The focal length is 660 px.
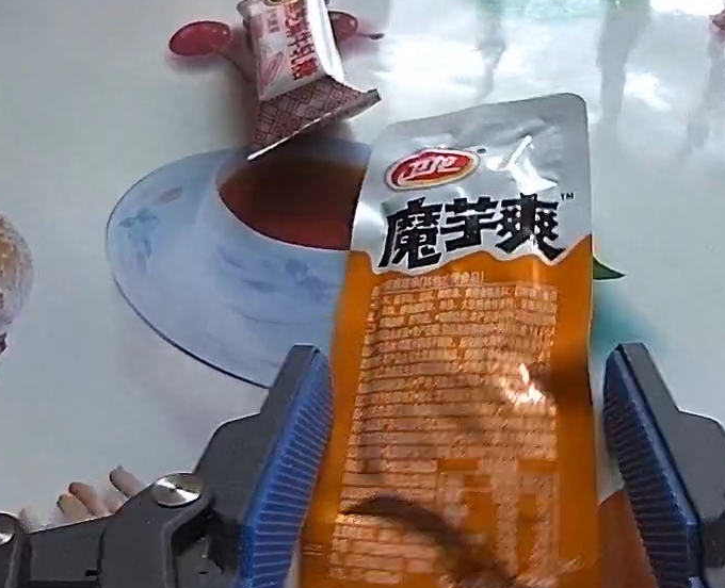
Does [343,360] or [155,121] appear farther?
[155,121]

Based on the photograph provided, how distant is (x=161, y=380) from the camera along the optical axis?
13.9cm

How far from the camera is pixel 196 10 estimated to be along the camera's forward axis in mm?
203

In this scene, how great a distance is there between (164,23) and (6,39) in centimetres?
7.3

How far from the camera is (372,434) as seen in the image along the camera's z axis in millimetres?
118

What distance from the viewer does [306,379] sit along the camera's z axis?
108 mm

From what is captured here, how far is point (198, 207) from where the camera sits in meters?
0.160

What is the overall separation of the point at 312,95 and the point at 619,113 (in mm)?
80

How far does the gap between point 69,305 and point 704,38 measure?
0.194m

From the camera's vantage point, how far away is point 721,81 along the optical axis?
6.25 inches

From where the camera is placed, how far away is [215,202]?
160 mm

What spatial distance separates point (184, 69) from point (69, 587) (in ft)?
0.517

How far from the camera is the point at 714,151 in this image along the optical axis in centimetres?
14.7

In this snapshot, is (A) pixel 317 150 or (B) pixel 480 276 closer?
(B) pixel 480 276

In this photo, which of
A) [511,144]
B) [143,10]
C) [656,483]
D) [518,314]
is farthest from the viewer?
[143,10]

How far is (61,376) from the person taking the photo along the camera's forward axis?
0.142m

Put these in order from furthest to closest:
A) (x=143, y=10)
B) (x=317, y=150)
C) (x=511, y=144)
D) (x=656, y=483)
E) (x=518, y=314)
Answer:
1. (x=143, y=10)
2. (x=317, y=150)
3. (x=511, y=144)
4. (x=518, y=314)
5. (x=656, y=483)

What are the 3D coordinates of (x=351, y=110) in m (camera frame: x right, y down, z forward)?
(-0.003, -0.044, 0.154)

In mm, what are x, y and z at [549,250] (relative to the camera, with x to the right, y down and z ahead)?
(37, -8, 125)

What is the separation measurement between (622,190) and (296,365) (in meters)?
0.089

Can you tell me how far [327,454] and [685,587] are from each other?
68 millimetres

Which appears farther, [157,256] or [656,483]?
[157,256]

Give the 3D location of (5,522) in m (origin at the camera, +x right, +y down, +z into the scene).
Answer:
(-0.048, 0.031, 0.074)
